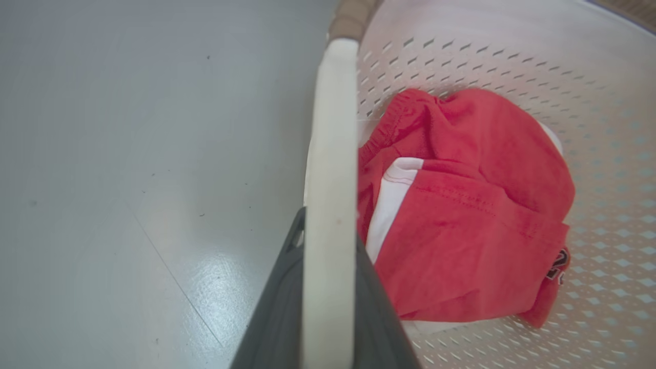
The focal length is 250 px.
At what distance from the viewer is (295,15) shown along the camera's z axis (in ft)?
0.659

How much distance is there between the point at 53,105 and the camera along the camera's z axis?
0.164 m

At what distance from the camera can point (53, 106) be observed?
0.538ft

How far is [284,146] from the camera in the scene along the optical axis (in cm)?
19.1
